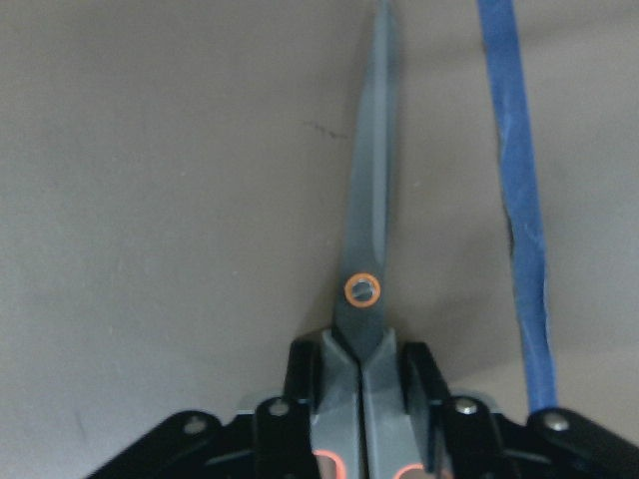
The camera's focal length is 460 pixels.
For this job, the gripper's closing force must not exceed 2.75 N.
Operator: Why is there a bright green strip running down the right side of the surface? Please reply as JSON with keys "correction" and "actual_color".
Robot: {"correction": "The strip on the right is not green, and the photo doesn't show why it is there.", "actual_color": "blue"}
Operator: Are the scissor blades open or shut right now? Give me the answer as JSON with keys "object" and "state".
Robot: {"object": "scissors", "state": "shut"}
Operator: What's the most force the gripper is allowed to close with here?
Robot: The gripper may close with at most 2.75 N of force.
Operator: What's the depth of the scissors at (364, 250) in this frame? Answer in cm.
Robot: 15
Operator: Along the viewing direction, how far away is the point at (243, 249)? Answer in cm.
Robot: 15
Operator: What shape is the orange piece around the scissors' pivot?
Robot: It is a round ring.
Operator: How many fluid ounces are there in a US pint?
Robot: 16 US fluid ounces
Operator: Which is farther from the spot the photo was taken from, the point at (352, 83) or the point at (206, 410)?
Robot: point at (206, 410)
